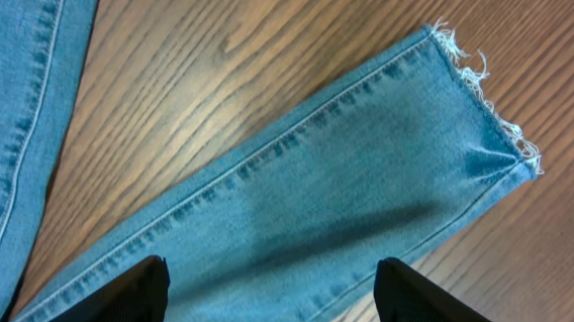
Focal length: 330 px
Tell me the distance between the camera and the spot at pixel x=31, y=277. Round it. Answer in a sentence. Seen from the camera, the spot at pixel x=31, y=277 lies at a depth of 23 centimetres.
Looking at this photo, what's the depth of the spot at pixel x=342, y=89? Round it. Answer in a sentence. As far as I can tell, the spot at pixel x=342, y=89 is 22 centimetres from the camera.
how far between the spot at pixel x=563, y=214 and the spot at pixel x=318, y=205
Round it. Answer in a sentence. The distance of the spot at pixel x=563, y=214 from the spot at pixel x=318, y=205 is about 18 centimetres.
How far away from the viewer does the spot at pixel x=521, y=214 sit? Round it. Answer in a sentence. The photo places the spot at pixel x=521, y=214 at a depth of 24 centimetres.
